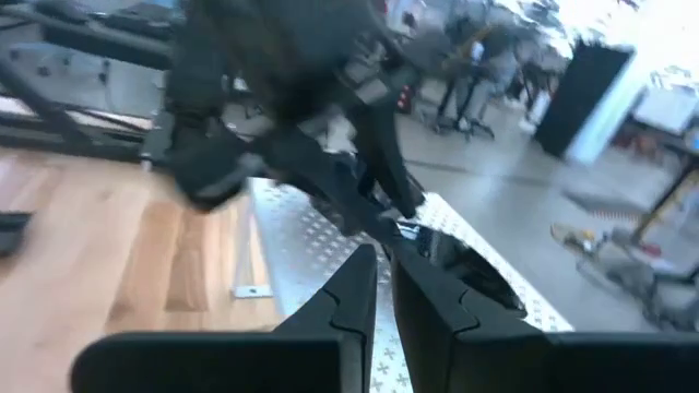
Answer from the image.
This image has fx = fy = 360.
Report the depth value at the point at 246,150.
0.184 metres
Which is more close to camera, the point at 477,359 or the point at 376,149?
The point at 477,359
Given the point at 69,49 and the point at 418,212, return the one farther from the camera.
The point at 69,49
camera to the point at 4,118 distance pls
0.512 metres
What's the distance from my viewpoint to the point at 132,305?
0.329 metres
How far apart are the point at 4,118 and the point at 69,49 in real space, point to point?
0.561 metres
